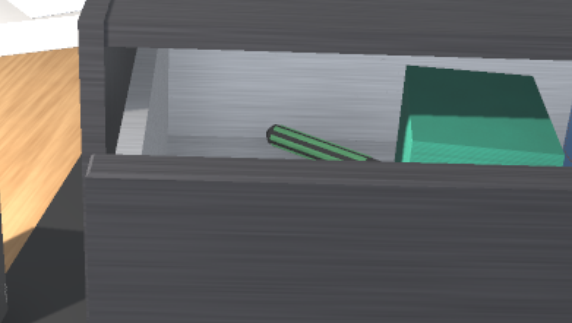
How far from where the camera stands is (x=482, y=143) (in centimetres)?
33.6

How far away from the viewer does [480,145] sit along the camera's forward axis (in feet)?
1.098

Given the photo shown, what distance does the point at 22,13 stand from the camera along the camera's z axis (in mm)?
979

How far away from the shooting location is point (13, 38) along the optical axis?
0.961 m

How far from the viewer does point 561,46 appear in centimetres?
31.3

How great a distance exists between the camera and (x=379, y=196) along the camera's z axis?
0.239m

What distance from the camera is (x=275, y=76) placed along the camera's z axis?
49.8 cm
